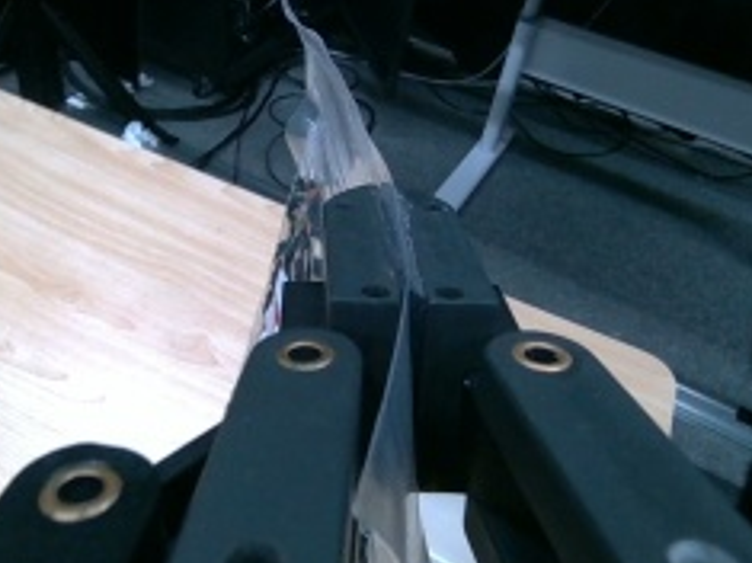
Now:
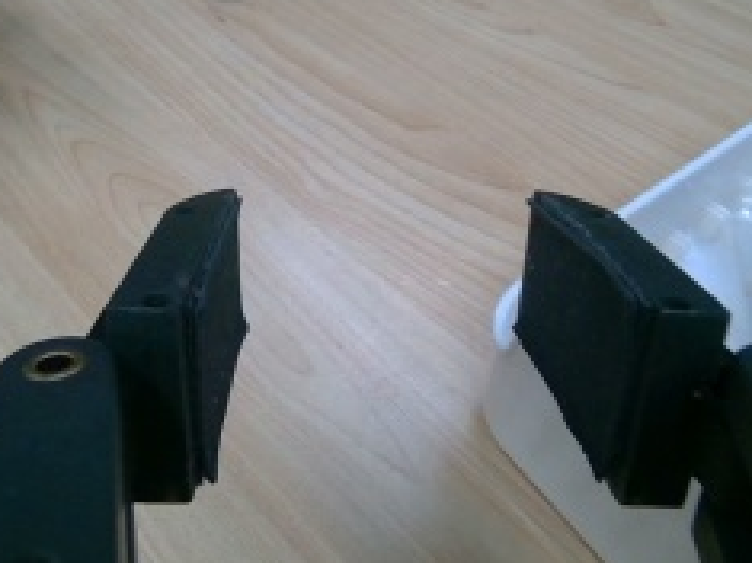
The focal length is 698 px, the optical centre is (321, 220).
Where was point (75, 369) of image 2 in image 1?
on the gripper
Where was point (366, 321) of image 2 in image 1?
out of view
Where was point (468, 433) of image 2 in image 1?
out of view
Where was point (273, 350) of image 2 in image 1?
out of view
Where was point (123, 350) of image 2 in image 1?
on the gripper
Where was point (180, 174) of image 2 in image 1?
out of view
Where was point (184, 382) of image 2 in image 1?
on the gripper
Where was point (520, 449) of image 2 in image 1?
out of view
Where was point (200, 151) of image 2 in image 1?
out of view
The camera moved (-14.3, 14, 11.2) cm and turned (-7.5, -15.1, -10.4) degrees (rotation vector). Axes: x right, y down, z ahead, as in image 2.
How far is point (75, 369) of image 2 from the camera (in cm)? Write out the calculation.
Same point in image 1: it moves with the camera, so can't triangulate
Depth by eye ≈ 6.8 cm
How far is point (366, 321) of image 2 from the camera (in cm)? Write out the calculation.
Same point in image 1: out of view, so can't triangulate
Depth by eye ≈ 25.3 cm
